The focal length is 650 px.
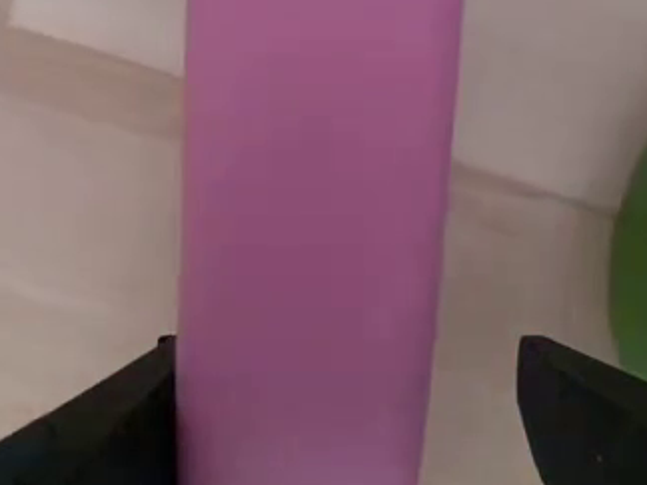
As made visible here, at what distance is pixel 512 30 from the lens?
14.0cm

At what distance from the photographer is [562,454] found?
91 mm

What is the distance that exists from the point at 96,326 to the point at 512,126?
104mm

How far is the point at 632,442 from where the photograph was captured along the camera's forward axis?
2.95 inches

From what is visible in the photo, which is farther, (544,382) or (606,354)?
(606,354)

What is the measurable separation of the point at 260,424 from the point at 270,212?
2.8cm

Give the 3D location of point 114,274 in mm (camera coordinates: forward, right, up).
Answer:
(147, -48, -7)

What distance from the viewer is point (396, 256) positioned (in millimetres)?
81

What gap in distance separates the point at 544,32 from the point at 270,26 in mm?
85

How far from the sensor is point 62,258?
0.15 meters

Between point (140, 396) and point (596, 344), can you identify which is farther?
point (596, 344)

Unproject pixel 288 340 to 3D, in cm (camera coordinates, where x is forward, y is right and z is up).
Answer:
(8.3, -0.5, -1.3)

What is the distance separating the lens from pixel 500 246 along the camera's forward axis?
14.4 cm

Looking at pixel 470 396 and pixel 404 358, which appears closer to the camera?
pixel 404 358

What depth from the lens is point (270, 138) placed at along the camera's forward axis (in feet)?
0.26

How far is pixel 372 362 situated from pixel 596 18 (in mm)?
99

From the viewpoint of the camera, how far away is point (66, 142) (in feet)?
0.48

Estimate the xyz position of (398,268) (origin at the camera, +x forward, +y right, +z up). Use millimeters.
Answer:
(82, 9, -3)

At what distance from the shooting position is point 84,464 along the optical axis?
0.209ft

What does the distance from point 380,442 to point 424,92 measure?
45 mm

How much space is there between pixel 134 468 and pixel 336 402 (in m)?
0.03
